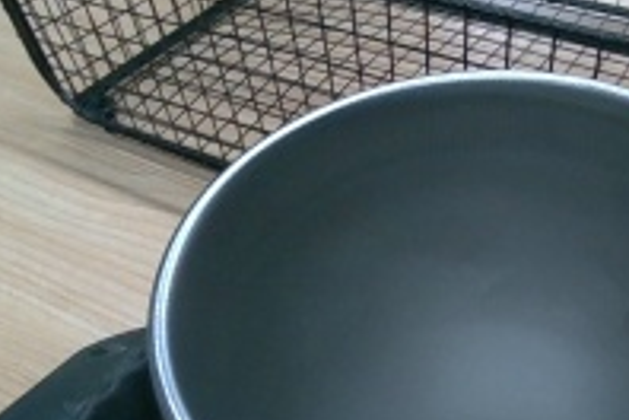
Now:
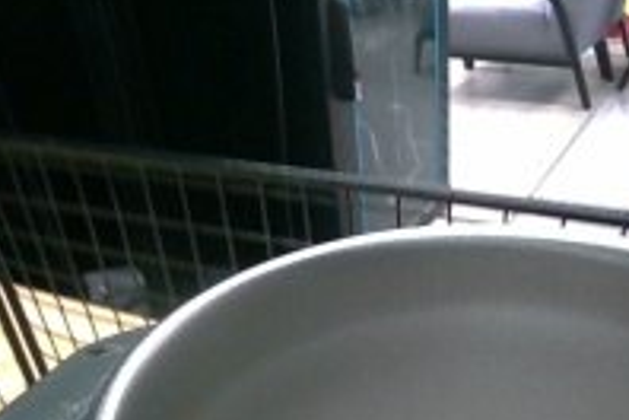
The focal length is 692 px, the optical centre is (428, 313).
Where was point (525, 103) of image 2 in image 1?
out of view
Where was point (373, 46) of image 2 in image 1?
out of view
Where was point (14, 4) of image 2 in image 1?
out of view
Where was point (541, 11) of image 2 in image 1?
out of view
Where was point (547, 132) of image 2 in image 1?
out of view
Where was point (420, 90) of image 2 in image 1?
out of view
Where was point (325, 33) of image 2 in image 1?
out of view
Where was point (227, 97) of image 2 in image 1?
out of view
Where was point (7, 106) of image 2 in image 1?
out of view
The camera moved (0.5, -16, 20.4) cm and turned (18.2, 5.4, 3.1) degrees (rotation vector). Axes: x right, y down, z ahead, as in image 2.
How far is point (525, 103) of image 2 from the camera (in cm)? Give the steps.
In image 1: out of view, so can't triangulate
Depth ≈ 289.6 cm
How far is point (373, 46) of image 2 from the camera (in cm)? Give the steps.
In image 1: out of view, so can't triangulate
Depth ≈ 146.6 cm
